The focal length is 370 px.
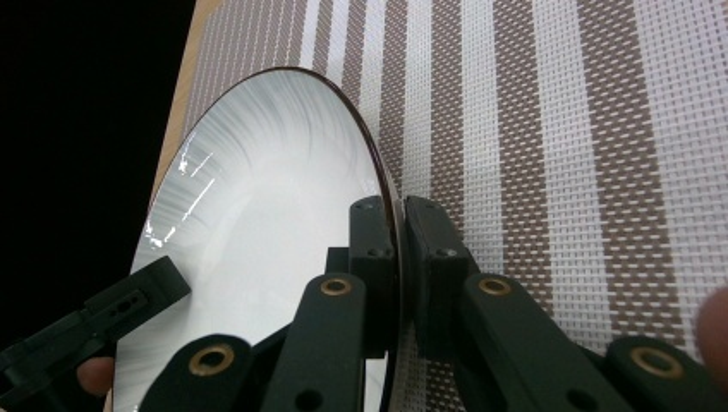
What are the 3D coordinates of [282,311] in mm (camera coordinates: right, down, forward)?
(-31, 40, 141)

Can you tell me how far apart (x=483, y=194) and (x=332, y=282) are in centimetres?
5.8

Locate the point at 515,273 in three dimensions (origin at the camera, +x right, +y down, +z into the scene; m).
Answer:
(0.038, 0.017, 0.093)

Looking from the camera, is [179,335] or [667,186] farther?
[179,335]

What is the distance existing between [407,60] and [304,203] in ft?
0.218

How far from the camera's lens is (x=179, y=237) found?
19.9 cm

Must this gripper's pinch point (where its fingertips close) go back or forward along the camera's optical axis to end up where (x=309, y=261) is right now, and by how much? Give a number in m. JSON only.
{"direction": "forward", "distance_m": 0.023}

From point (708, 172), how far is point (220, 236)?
0.185 meters

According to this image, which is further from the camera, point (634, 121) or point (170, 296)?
point (170, 296)

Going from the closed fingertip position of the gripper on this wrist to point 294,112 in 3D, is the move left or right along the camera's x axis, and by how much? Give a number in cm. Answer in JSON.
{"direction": "left", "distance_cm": 3.5}

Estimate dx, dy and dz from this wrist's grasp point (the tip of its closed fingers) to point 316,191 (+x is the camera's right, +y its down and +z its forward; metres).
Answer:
(-0.026, -0.012, 0.029)

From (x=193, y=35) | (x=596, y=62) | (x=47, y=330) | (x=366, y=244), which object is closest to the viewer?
(x=366, y=244)

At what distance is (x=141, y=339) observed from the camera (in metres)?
0.185

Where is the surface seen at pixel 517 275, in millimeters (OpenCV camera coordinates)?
(39, 18, 93)

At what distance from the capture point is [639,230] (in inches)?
3.08

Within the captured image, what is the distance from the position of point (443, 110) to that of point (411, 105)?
0.015 m

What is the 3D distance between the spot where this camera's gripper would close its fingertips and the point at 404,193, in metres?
0.014

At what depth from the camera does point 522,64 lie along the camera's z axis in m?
0.106

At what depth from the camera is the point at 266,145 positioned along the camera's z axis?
0.553ft

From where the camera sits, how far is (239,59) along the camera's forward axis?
0.245 metres

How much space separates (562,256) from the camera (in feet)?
0.286

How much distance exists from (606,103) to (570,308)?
4.9 centimetres

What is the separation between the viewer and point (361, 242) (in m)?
0.072

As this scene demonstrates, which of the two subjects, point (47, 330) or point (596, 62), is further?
point (47, 330)

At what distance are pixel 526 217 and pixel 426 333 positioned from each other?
4.2 cm

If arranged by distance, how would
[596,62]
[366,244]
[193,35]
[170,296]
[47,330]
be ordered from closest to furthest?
[366,244] → [596,62] → [47,330] → [170,296] → [193,35]

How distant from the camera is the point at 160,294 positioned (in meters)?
0.180
